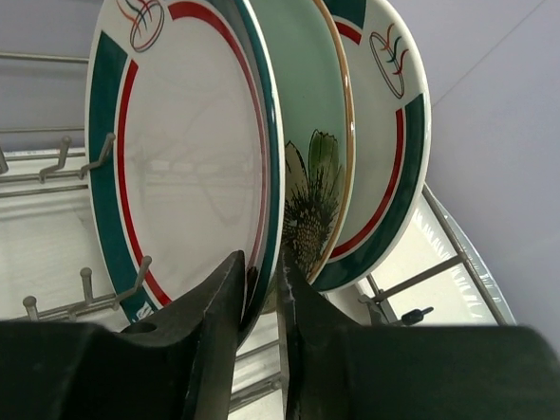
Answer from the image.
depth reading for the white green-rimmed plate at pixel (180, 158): 19.9 cm.
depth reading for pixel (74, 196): 29.7 cm.
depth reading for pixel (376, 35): 19.8 cm.
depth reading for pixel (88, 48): 25.5 cm.
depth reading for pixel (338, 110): 15.7 cm.
